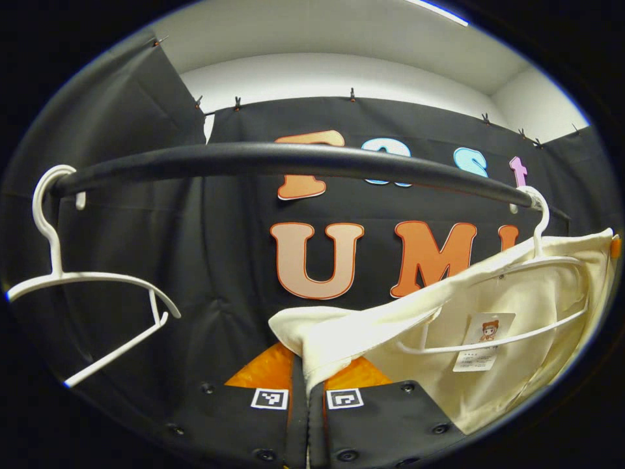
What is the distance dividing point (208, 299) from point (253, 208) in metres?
0.466

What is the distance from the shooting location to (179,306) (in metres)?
0.577

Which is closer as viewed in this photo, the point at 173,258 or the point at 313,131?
the point at 173,258

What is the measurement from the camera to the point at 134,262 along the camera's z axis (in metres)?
0.407

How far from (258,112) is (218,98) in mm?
381

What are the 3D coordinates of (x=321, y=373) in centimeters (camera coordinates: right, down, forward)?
(0.5, 7.8, 8.1)

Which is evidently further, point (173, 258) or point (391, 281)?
point (391, 281)

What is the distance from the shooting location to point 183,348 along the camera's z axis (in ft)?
1.745

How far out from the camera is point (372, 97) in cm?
84.4

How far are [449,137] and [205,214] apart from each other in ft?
4.027

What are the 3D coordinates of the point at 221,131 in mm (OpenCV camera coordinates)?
(-490, -632, 921)

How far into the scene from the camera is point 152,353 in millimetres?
400

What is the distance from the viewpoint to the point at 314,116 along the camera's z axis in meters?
0.860

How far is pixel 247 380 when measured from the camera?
73 millimetres

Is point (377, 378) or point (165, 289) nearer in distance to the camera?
point (377, 378)

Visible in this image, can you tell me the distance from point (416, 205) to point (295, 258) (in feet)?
1.767

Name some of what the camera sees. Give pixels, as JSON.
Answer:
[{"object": "cream garment", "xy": [517, 365]}, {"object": "black rail", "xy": [283, 159]}, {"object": "white hanger", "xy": [537, 260]}]

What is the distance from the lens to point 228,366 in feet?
2.184
